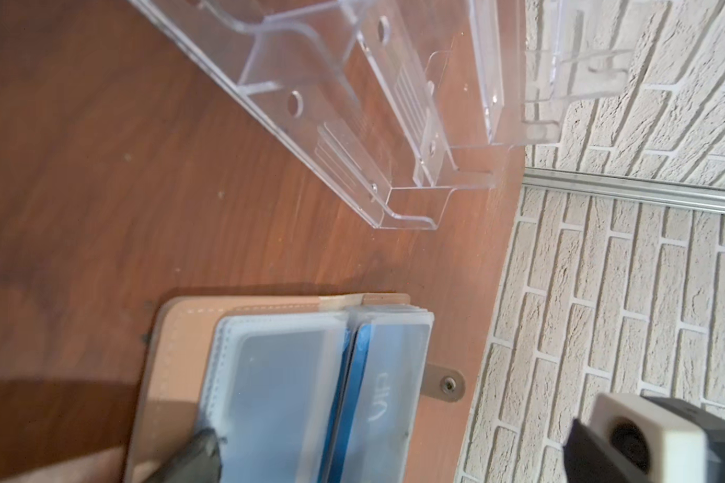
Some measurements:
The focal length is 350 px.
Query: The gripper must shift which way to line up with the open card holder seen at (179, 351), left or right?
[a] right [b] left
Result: [b] left
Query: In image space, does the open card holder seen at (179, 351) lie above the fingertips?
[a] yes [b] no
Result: [a] yes
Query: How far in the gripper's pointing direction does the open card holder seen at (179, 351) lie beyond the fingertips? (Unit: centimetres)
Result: 0.5 centimetres.
